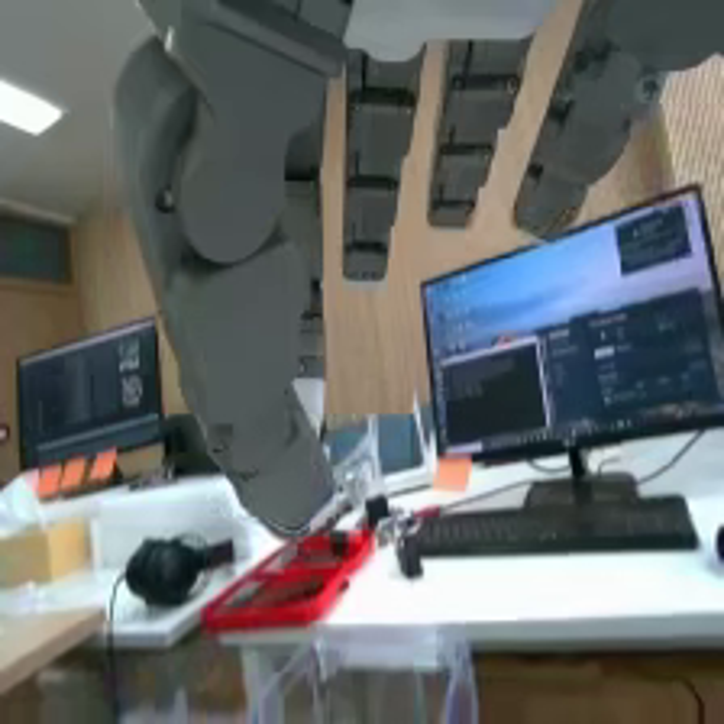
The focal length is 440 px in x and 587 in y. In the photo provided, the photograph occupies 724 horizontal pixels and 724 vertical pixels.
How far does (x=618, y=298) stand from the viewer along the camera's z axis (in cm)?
82.9

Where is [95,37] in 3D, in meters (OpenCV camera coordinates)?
(-1.600, -1.437, 2.588)

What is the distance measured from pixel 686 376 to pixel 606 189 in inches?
72.40

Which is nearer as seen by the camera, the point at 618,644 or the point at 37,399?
the point at 618,644

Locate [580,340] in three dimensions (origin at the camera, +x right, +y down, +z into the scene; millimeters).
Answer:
(415, -29, 858)

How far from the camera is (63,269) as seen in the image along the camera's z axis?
3.930m

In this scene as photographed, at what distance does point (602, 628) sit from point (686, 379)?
0.449 metres

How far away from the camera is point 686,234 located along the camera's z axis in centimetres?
78.0

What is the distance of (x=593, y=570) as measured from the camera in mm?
590

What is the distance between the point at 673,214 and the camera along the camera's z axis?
793 mm

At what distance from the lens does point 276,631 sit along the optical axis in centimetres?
64.1

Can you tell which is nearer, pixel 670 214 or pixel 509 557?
pixel 509 557

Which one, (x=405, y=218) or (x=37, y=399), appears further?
(x=405, y=218)

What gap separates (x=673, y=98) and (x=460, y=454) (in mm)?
2027

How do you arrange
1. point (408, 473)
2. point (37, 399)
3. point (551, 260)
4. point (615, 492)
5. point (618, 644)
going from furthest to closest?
point (37, 399)
point (408, 473)
point (551, 260)
point (615, 492)
point (618, 644)

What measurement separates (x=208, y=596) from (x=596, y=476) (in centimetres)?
78.3

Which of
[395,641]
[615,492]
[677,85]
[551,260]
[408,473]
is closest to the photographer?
[395,641]

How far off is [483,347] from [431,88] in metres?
2.016

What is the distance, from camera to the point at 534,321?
903 millimetres

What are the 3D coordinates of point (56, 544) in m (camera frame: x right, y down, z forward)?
(-0.846, 0.379, 1.198)

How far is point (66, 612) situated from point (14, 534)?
53.8cm

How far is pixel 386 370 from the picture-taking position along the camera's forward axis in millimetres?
2720

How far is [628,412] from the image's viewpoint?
0.805m
